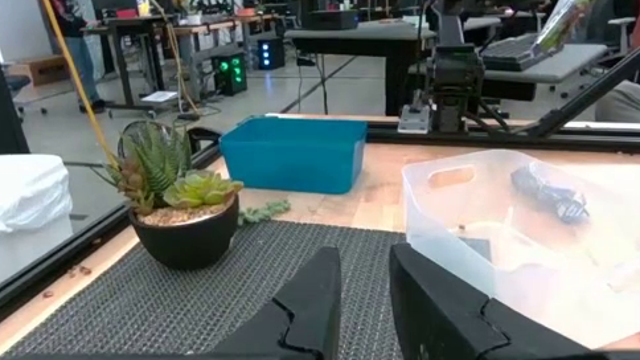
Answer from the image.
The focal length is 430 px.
(1) Given 260 in, is point x=273, y=103 nearer the camera than that? Return a boolean.
Solution: true
(2) distance from camera to point x=427, y=197?
Solution: approx. 17.2 in
(3) camera to point x=232, y=196 distance pls
Solution: approx. 16.0 in
(4) please estimate depth for point x=524, y=250
Solution: approx. 16.5 in
(5) In terms of depth, which comes first from the camera: point x=577, y=294 or point x=462, y=81?
Solution: point x=577, y=294
